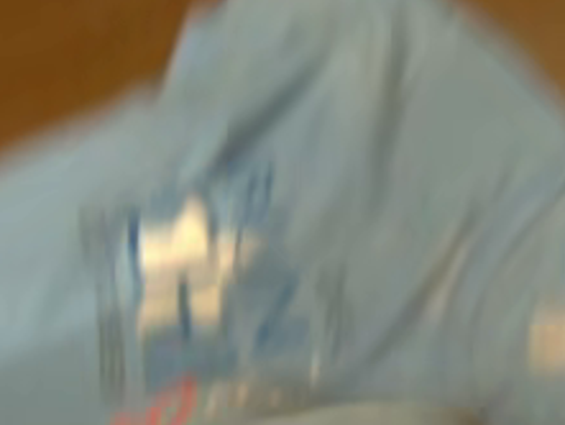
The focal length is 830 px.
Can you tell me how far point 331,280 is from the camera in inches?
16.67

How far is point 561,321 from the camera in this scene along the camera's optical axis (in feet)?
1.277

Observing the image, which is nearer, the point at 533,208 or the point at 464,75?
the point at 533,208

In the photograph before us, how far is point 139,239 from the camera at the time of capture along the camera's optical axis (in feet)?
1.519

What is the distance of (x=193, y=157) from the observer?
1.524ft

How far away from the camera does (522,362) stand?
389 millimetres

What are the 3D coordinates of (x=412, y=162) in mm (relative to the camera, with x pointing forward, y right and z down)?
(428, 68, -25)

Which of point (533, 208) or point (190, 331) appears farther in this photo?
point (190, 331)

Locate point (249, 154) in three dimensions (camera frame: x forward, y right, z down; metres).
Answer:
(0.455, -0.016, -0.030)

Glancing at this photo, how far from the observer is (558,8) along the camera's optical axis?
0.431 meters

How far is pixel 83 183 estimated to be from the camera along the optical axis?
1.603 ft

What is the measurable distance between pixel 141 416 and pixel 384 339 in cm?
13.3

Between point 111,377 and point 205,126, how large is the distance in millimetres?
144

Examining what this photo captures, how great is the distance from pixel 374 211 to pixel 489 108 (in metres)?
0.080

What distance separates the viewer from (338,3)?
46.7 centimetres

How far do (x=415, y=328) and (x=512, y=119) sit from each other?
0.388 ft

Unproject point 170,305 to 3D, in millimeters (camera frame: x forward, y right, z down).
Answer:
(447, -58, 50)

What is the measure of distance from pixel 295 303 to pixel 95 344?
11.5 cm

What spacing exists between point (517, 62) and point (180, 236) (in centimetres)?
20.1

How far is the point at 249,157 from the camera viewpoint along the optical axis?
45.5 cm
